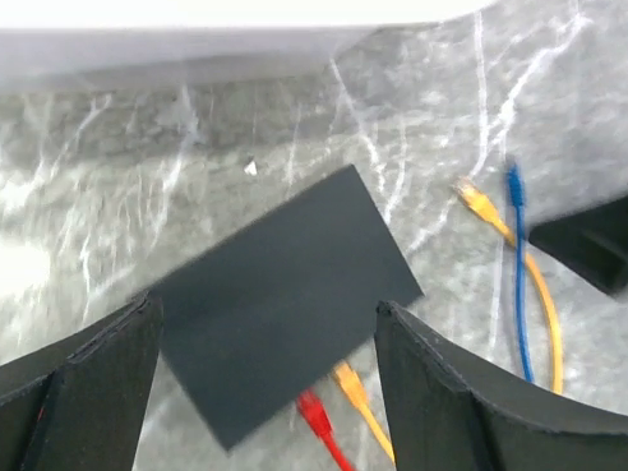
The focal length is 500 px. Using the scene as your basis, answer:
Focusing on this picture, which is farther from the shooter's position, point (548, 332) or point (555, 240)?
point (548, 332)

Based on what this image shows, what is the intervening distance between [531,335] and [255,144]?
26.6cm

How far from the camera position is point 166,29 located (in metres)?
0.153

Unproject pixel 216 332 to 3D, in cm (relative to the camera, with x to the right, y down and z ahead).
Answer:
(-5.3, 5.3, 26.7)

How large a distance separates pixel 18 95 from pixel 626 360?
51.1cm

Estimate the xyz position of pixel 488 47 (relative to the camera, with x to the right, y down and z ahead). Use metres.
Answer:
(0.142, -0.153, 0.419)

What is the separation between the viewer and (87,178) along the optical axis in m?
0.271

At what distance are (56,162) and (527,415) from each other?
267 millimetres

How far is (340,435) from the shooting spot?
1.051 ft

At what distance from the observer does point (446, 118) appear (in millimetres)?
390

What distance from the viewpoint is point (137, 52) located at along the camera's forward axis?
21.8 centimetres

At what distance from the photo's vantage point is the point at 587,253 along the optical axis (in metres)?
0.328

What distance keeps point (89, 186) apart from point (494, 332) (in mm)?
305

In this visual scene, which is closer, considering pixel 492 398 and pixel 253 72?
pixel 492 398

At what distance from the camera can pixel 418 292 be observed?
0.329 metres

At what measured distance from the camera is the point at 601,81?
0.480 m

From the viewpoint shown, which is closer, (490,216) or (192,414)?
(192,414)

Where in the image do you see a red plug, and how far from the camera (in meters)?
(315,415), 0.296 meters
